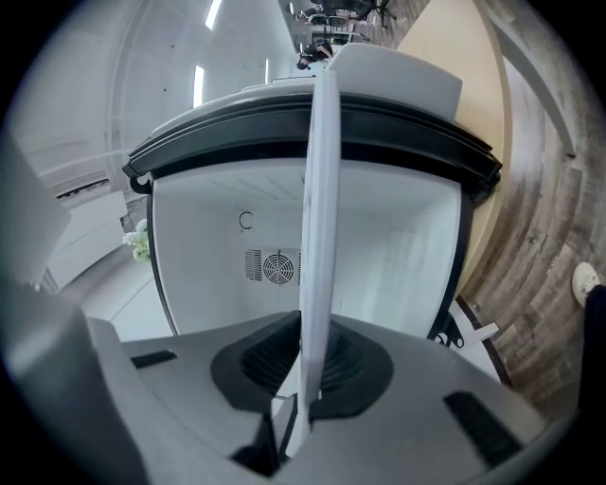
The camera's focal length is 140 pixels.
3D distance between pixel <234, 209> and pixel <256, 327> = 320 millimetres.
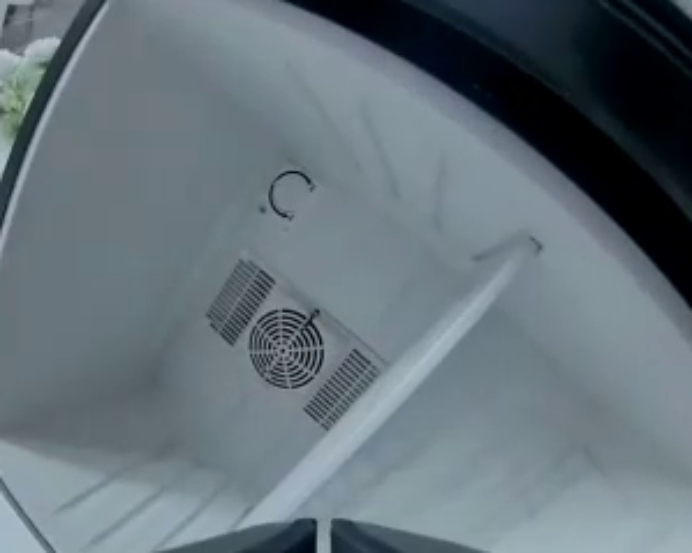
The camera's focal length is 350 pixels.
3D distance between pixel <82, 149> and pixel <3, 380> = 193 millimetres.
